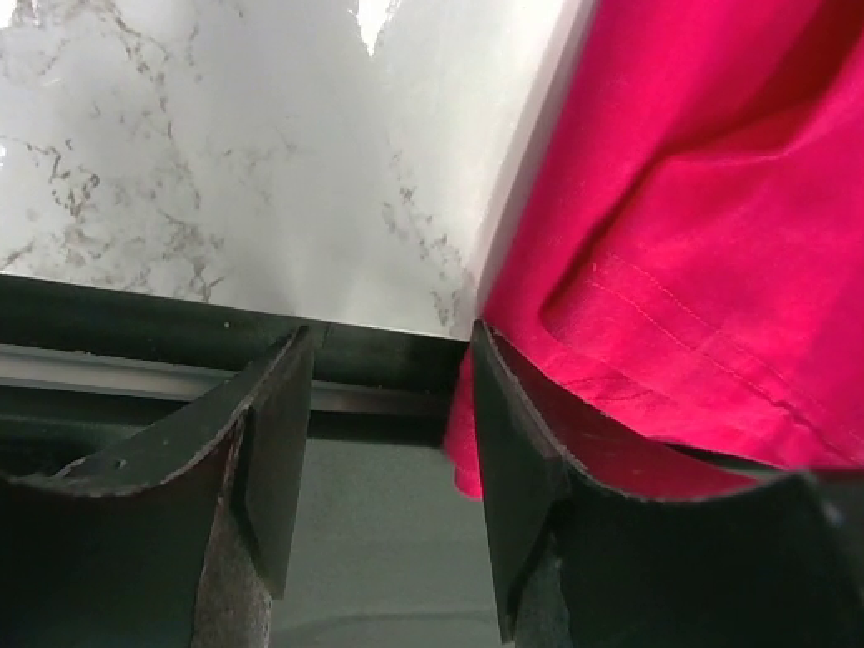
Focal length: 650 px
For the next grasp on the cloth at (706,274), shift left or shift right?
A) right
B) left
A

